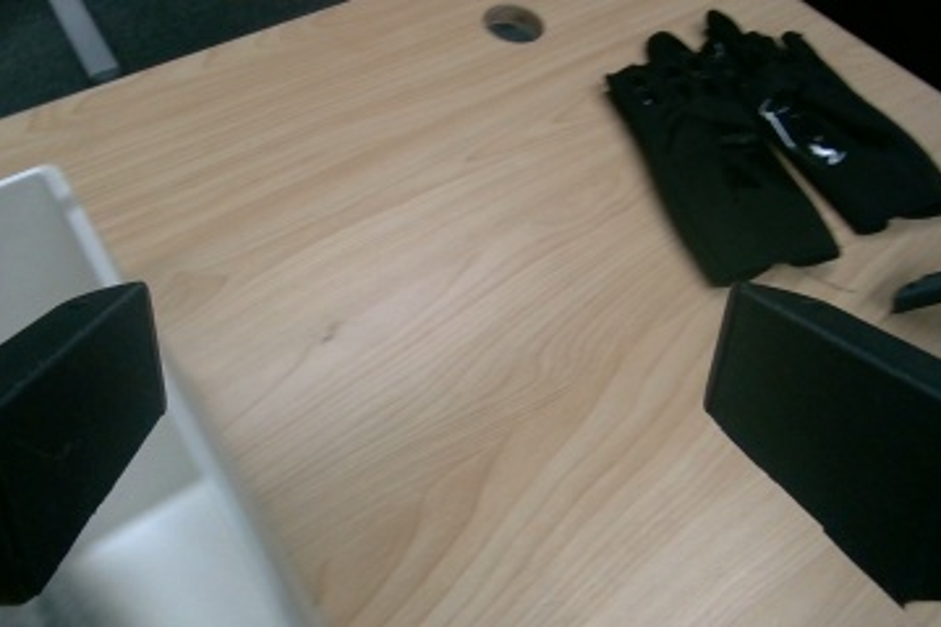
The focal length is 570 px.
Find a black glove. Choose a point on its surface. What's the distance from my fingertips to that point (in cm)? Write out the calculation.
Where the fingertips would meet: at (448, 323), depth ≈ 11.2 cm
Black glove: at (876, 176), depth ≈ 38.2 cm
Ahead = object depth - fingertip depth = 38.2 - 11.2 = 27.0 cm
Right of the fingertips ≈ 31.6 cm
Down from the fingertips ≈ -9.6 cm
Straight-line distance = √(ahead² + right² + down²) = √(27.0² + 31.6² + (-9.6)²) = 42.7 cm
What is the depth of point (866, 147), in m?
0.395
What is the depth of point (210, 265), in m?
0.324
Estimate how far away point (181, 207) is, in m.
0.342
